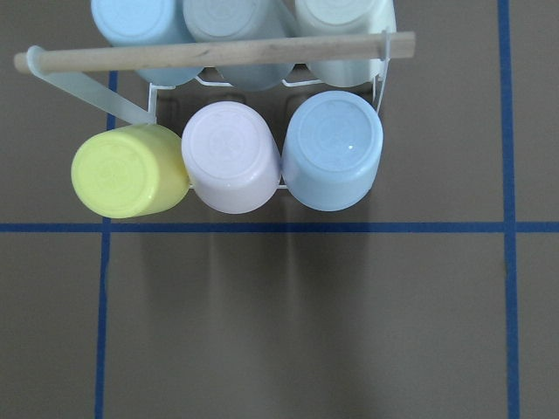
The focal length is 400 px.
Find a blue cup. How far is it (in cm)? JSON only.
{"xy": [333, 147], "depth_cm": 23.9}
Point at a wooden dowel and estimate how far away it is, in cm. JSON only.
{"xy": [348, 47], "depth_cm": 22.5}
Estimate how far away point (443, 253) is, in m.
0.376
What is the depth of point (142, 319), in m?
0.419
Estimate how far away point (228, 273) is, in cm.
40.7
